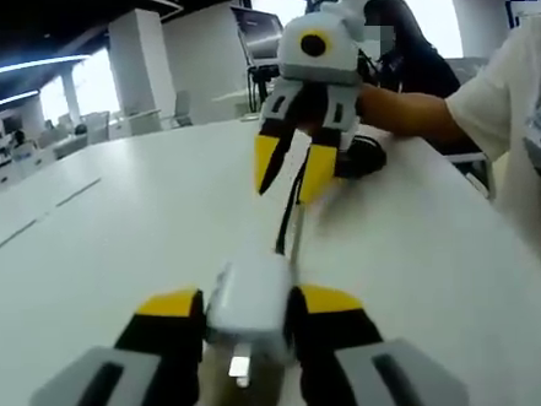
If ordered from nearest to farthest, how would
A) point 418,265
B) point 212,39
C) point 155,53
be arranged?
1. point 418,265
2. point 155,53
3. point 212,39

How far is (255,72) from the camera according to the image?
77.0 cm

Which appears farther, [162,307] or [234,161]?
[234,161]

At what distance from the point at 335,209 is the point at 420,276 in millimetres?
104

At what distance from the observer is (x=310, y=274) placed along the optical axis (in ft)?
0.525

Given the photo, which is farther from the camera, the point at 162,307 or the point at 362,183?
the point at 362,183

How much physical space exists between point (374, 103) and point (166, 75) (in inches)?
181.12

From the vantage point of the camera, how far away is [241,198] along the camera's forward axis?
0.273 metres

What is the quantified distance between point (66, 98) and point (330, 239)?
678.4 cm

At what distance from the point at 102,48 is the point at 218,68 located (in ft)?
8.842

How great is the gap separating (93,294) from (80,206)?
0.767 ft

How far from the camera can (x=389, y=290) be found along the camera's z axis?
13.4cm

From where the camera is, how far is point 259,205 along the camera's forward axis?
0.254 m

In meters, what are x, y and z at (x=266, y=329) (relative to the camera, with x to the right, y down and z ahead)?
(0.000, 0.046, 0.087)

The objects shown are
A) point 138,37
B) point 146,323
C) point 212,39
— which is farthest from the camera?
point 212,39

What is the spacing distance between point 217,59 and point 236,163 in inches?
191.06

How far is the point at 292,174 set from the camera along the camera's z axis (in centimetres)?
31.0

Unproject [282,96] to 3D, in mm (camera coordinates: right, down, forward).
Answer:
(13, -100, 230)

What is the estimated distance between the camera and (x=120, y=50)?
130.72 inches

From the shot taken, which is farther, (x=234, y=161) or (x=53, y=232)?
(x=234, y=161)

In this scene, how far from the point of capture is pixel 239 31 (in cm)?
71.1

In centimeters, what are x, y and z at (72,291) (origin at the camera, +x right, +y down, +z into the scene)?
(-15.5, 7.8, 15.5)

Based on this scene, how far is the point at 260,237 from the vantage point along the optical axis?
204 millimetres
